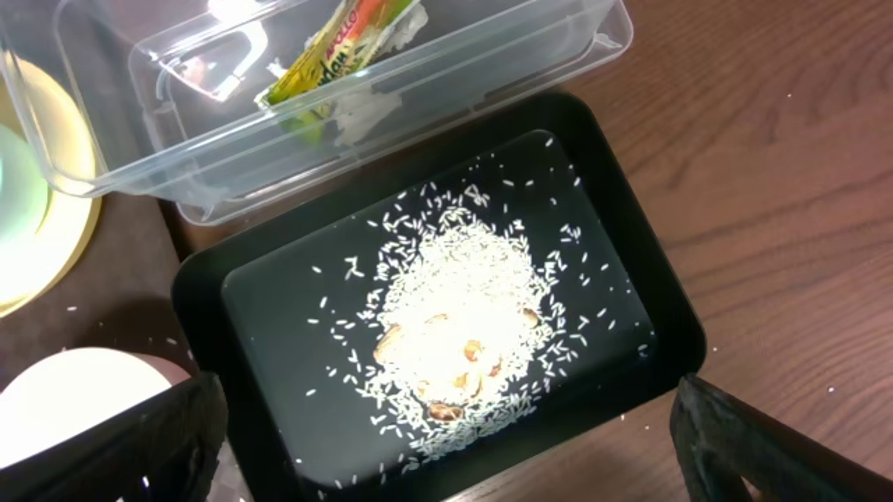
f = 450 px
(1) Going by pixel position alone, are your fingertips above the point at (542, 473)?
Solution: yes
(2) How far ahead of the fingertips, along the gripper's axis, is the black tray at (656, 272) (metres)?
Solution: roughly 0.170 metres
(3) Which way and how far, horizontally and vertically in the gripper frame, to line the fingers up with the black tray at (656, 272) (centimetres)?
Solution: right: 12.7 centimetres, down: 5.4 centimetres
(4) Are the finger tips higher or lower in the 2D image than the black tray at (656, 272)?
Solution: lower
